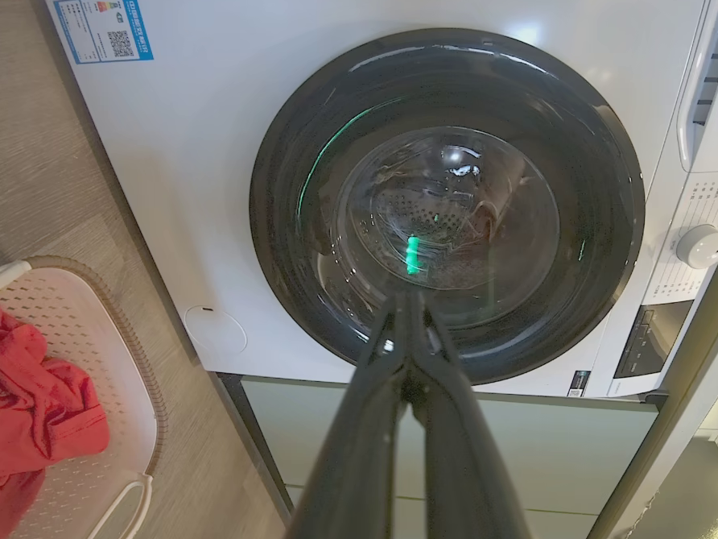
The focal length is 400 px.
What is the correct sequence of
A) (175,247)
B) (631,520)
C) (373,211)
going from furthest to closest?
(631,520)
(175,247)
(373,211)

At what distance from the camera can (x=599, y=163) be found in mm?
371

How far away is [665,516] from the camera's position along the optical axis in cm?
108.7

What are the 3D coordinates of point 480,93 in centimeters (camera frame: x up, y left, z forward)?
(17.6, -12.0, 37.4)

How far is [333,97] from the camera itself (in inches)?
16.39

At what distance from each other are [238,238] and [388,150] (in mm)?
255

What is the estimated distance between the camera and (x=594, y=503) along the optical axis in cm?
81.6

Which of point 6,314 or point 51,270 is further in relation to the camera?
point 6,314

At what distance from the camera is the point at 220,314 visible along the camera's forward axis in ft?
2.280

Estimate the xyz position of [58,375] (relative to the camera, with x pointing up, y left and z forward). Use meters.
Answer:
(-0.116, 0.329, 0.478)

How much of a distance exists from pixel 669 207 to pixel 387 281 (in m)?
0.372

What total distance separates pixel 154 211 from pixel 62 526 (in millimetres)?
384

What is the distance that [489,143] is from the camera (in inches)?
16.79

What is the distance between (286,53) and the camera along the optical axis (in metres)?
0.427

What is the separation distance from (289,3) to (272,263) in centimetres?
30.6

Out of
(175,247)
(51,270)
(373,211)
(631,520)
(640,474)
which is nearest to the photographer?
(51,270)

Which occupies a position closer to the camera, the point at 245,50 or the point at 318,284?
the point at 245,50

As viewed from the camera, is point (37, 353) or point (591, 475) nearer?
point (37, 353)

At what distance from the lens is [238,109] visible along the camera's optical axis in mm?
478

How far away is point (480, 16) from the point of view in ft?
1.160

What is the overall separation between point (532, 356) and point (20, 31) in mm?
751

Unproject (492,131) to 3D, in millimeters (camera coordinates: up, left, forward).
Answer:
(150, -144, 409)

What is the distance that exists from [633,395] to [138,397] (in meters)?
0.731
